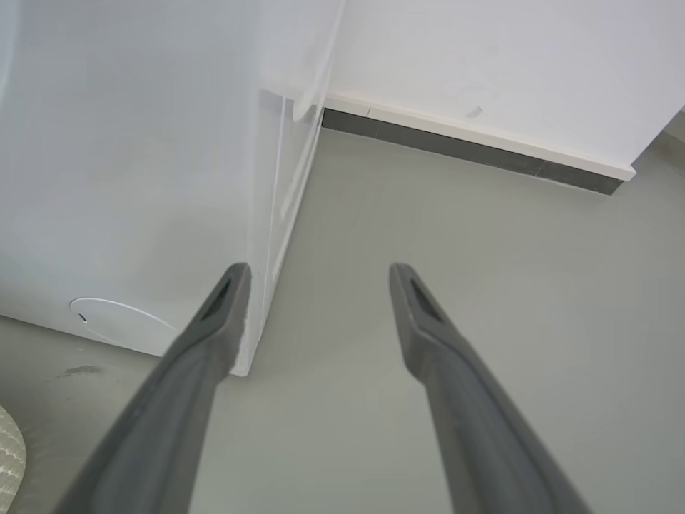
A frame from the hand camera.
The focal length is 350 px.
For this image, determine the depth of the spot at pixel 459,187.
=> 74.1 centimeters.
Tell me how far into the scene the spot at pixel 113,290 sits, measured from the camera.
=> 26.8 centimeters.
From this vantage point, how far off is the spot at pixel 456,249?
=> 62.0 centimeters.
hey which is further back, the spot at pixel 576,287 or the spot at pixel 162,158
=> The spot at pixel 576,287.
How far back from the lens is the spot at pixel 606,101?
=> 68.7 centimeters.
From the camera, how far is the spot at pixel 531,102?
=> 70.6 centimeters.
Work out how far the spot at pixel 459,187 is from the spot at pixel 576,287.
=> 27.7 centimeters.
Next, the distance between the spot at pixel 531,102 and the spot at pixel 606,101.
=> 13.2 centimeters.
